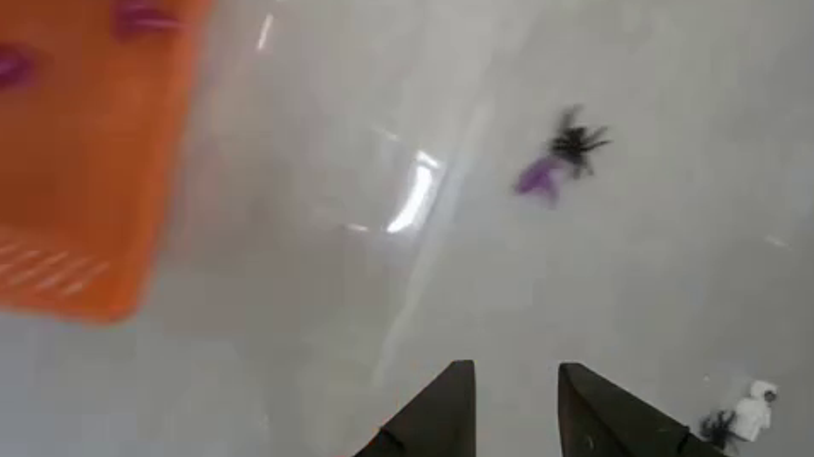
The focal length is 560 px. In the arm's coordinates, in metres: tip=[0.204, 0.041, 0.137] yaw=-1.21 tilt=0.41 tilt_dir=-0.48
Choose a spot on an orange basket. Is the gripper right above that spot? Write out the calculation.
Orange basket: pixel (48, 150)
Spot straight below the gripper: (392, 309)
Offset right in the picture ~ -0.126 m
Offset up in the picture ~ 0.063 m
Picture right, in the arm's axes = (cos(yaw), sin(yaw)) = (cos(-1.21), sin(-1.21)) = (0.353, -0.936)
Picture up, in the arm's axes = (-sin(yaw), cos(yaw)) = (0.936, 0.353)
Move = offset right * picture right + offset up * picture up = -0.126 * (0.353, -0.936) + 0.063 * (0.936, 0.353) = (0.014, 0.140) m
Goal = tip + move = (0.204, 0.041) + (0.014, 0.140) = (0.218, 0.181) m
Length of the move = sqrt(0.014**2 + 0.140**2) = 0.141 m
Lined up (within 0.02 m)? 0.141 >= 0.02, so no
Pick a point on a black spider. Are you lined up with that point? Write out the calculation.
Black spider: pixel (572, 145)
Spot straight below the gripper: (392, 309)
Offset right in the picture ~ 0.088 m
Offset up in the picture ~ 0.077 m
Picture right, in the arm's axes = (cos(yaw), sin(yaw)) = (cos(-1.21), sin(-1.21)) = (0.353, -0.936)
Picture up, in the arm's axes = (-sin(yaw), cos(yaw)) = (0.936, 0.353)
Move = offset right * picture right + offset up * picture up = 0.088 * (0.353, -0.936) + 0.077 * (0.936, 0.353) = (0.103, -0.055) m
Goal = tip + move = (0.204, 0.041) + (0.103, -0.055) = (0.307, -0.014) m
Length of the move = sqrt(0.103**2 + (-0.055)**2) = 0.117 m
Lined up (within 0.02 m)? 0.117 >= 0.02, so no
